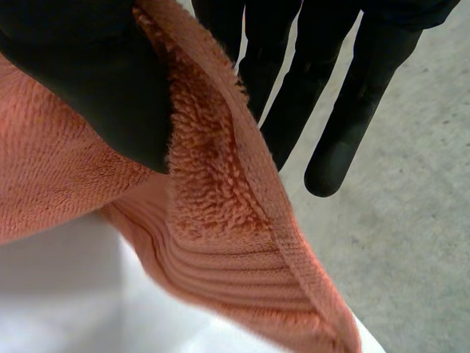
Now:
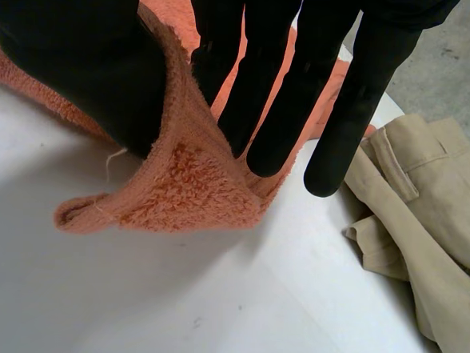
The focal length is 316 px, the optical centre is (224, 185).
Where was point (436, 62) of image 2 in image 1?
[349, 248]
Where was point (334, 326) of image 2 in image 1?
out of view
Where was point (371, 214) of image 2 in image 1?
out of view
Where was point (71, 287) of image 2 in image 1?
out of view
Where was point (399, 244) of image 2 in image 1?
out of view
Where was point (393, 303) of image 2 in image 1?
out of view
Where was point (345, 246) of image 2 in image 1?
out of view
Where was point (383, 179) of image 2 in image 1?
out of view
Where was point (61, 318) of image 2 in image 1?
out of view
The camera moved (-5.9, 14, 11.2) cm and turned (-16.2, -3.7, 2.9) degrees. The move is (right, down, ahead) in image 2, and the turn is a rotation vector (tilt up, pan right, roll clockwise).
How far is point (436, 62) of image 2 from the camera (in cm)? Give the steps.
In image 1: (349, 248)
Lens distortion: small
With the camera's turn undone = (349, 248) rotated by (16.2, 3.7, -2.9) degrees = (372, 151)
Disparity in y = 151 - 62 = 89 px
Pixels from centre = 151 - 185 = -34 px
Depth = (focal length * move down - pixels from centre * move ahead) / disparity = (316 * 14 - (-34) * 11.2) / 89 = (4424 - (-380.8)) / 89 = 4804.8 / 89 = 54.0 cm
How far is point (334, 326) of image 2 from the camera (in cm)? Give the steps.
In image 1: out of view, so can't triangulate
Depth by eye: about 17.4 cm
